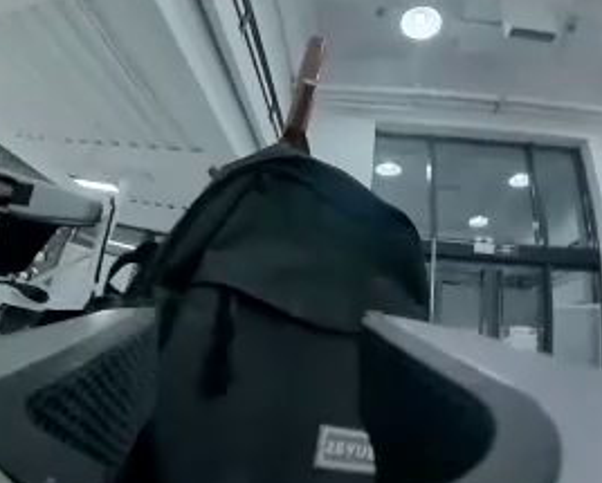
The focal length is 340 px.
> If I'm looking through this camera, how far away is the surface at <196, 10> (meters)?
1.41 meters
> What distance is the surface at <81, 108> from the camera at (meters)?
2.54 meters
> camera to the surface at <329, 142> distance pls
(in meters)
5.06 meters
